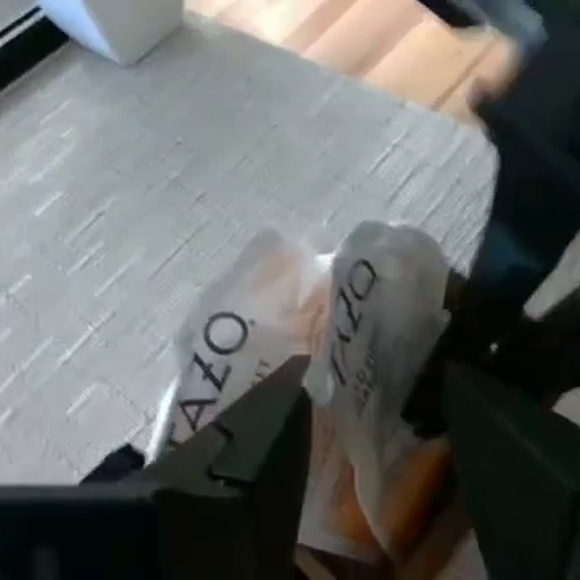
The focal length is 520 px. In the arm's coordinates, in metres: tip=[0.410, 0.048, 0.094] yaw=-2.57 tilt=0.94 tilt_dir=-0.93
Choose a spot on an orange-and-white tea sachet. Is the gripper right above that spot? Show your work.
Orange-and-white tea sachet: at (376, 331)
Where the gripper would land: (390, 439)
Offset right in the picture ≈ -0.003 m
Offset up in the picture ≈ 0.022 m
Picture right, in the arm's axes = (cos(yaw), sin(yaw)) = (cos(-2.57), sin(-2.57)) = (-0.841, -0.541)
Picture up, in the arm's axes = (-sin(yaw), cos(yaw)) = (0.541, -0.841)
Move = offset right · picture right + offset up · picture up = -0.003 · (-0.841, -0.541) + 0.022 · (0.541, -0.841) = (0.014, -0.017) m
New position = tip + move = (0.410, 0.048) + (0.014, -0.017) = (0.424, 0.031) m
Length of the move = √(0.014² + (-0.017)²) = 0.022 m
Lined up (within 0.02 m)? 0.022 ≥ 0.02, so no
